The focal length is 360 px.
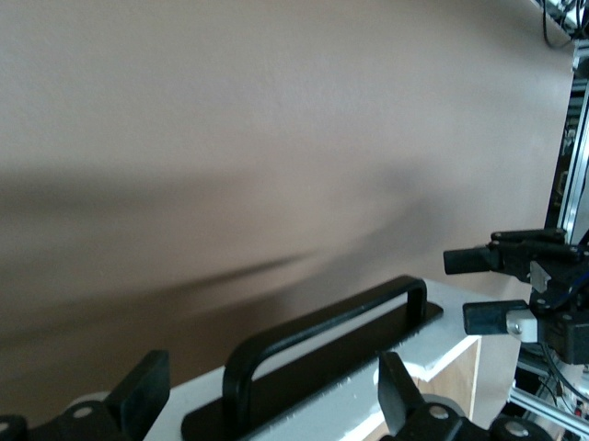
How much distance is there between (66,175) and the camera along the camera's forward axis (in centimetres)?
22.5

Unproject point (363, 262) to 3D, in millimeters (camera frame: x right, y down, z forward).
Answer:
(88, 51, 480)

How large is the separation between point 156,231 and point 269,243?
0.380 ft

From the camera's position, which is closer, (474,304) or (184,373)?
(474,304)

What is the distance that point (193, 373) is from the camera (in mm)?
322

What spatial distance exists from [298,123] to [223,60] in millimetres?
97

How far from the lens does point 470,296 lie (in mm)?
314

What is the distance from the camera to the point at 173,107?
26.3 cm

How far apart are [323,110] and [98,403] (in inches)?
12.94

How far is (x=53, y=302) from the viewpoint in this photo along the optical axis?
23.3cm

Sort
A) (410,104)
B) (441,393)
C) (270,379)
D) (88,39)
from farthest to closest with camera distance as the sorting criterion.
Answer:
(410,104) > (441,393) > (88,39) > (270,379)

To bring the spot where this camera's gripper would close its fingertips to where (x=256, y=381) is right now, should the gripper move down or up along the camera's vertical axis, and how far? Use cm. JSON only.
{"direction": "down", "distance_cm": 2.1}

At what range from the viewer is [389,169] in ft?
1.583

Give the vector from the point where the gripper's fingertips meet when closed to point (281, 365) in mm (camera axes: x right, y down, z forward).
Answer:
(1, 17, 36)

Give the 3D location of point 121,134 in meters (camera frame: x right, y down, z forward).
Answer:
(-0.120, -0.062, 0.242)

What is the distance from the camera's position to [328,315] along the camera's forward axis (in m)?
0.207

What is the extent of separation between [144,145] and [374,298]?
7.54 inches

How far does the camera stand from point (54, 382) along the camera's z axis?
0.242m

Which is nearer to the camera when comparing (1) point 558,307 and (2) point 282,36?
(1) point 558,307

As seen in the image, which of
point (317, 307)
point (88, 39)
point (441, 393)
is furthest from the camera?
point (317, 307)

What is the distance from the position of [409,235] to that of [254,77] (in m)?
0.356

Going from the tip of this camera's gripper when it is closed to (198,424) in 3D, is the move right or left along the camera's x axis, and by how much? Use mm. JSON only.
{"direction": "left", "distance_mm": 36}

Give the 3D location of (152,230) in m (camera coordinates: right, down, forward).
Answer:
(-0.110, 0.004, 0.270)

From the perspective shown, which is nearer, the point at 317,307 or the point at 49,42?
the point at 49,42

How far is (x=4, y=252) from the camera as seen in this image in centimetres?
21.0

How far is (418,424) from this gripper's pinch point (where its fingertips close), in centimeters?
7.9

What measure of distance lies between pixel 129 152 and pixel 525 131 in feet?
3.110
